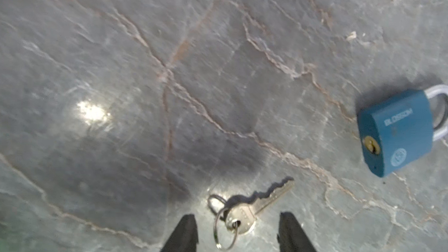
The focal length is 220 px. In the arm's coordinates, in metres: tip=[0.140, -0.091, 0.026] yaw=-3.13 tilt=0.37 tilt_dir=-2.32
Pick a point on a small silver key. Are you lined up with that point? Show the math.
Small silver key: at (249, 207)
Spot straight below the gripper: (221, 199)
Error right in the image ≈ 0.016 m
Error up in the image ≈ -0.007 m
Image right, in the arm's axes = (cos(yaw), sin(yaw)) = (cos(-3.13), sin(-3.13)) = (-1.000, -0.012)
Image up, in the arm's axes = (-sin(yaw), cos(yaw)) = (0.012, -1.000)
Move = error right × image right + error up × image up = 0.016 × (-1.000, -0.012) + (-0.007) × (0.012, -1.000) = (-0.016, 0.007) m
New position = tip + move = (0.140, -0.091) + (-0.016, 0.007) = (0.124, -0.084) m
Length of the move = √((-0.016)² + 0.007²) = 0.017 m
Lined up (within 0.02 m)? 0.017 < 0.02, so yes
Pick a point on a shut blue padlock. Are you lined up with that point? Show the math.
Shut blue padlock: at (399, 130)
Spot straight below the gripper: (221, 199)
Error right in the image ≈ 0.092 m
Error up in the image ≈ 0.033 m
Image right, in the arm's axes = (cos(yaw), sin(yaw)) = (cos(-3.13), sin(-3.13)) = (-1.000, -0.012)
Image up, in the arm's axes = (-sin(yaw), cos(yaw)) = (0.012, -1.000)
Move = error right × image right + error up × image up = 0.092 × (-1.000, -0.012) + 0.033 × (0.012, -1.000) = (-0.092, -0.034) m
New position = tip + move = (0.140, -0.091) + (-0.092, -0.034) = (0.048, -0.125) m
Length of the move = √((-0.092)² + (-0.034)²) = 0.098 m
Lined up (within 0.02 m)? 0.098 ≥ 0.02, so no
